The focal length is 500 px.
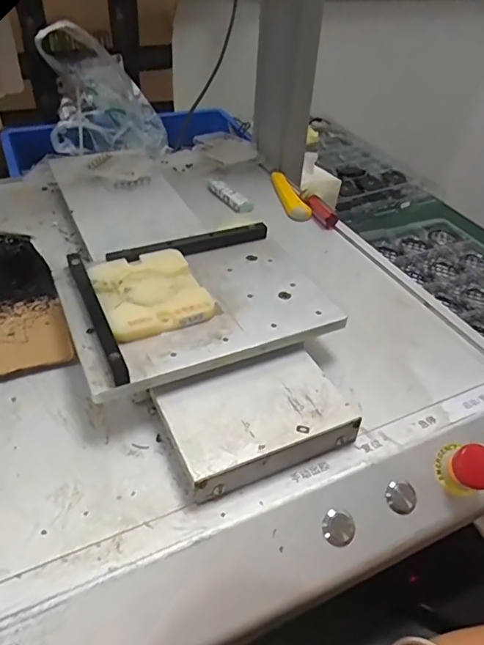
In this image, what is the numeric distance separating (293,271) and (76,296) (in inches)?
7.14

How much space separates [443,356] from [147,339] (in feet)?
0.791

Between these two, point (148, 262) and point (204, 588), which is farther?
point (148, 262)

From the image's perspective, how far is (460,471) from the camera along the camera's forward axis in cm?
32.9

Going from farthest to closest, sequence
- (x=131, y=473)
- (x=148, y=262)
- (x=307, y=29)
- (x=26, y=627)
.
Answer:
(x=307, y=29) > (x=148, y=262) > (x=131, y=473) > (x=26, y=627)

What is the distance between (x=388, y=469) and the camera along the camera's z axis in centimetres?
33.2

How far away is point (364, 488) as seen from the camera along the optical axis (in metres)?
0.324

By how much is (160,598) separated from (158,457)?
0.277 feet

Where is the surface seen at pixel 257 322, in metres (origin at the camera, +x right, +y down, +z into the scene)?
(0.012, 0.000, 0.377)

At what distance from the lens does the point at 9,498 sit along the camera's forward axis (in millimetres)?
303

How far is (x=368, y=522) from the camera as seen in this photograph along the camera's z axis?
31.7cm

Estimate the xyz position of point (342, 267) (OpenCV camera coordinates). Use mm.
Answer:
(101, -55, 503)

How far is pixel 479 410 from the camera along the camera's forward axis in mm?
368

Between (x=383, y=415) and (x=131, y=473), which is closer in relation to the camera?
(x=131, y=473)

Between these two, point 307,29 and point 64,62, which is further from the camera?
point 64,62

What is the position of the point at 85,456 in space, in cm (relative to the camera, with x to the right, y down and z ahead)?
(-10.2, 8.8, 32.7)

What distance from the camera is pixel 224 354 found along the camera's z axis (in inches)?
13.70

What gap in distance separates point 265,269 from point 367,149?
76.9 centimetres

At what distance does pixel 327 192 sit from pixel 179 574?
2.061ft

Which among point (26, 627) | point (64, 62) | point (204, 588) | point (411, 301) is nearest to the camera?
point (26, 627)

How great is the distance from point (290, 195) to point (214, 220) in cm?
9.8

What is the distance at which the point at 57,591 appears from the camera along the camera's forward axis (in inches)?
10.35

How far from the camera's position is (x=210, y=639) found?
0.272 metres
